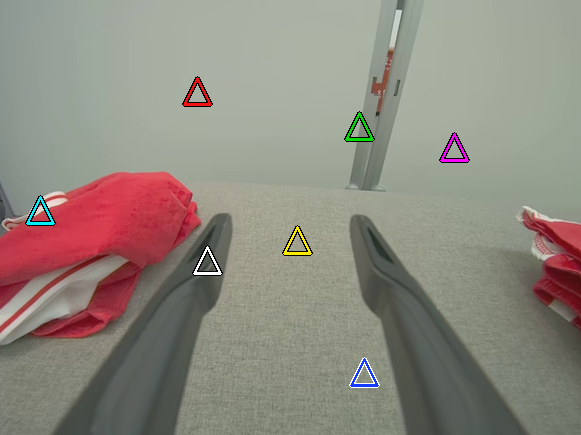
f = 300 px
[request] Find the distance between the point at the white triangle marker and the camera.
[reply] 3.2 inches
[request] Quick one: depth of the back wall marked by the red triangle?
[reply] 25.5 inches
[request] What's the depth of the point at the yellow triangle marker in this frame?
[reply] 12.7 inches
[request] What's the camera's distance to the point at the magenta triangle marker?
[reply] 28.5 inches
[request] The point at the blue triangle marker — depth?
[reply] 8.2 inches
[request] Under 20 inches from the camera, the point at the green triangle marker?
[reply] No
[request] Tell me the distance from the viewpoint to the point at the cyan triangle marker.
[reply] 8.7 inches
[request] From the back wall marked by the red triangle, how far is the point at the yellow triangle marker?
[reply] 19.7 inches
